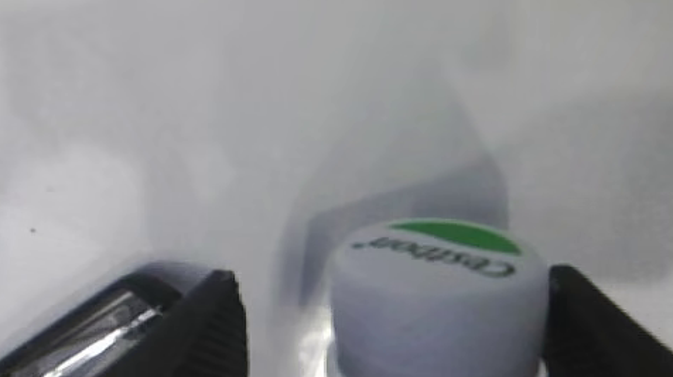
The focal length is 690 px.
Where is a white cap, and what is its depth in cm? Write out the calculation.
Position in the image: (440, 300)
Edges: (334, 316), (545, 316)
Apparent size = 545 − 334 = 211 px
Actual size ≈ 3.0 cm
Distance = focal length × actual size ÷ apparent size = 690 × 3.0 ÷ 211 = 9.8 cm
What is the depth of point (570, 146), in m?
0.127
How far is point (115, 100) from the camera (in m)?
0.129
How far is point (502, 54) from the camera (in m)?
0.124
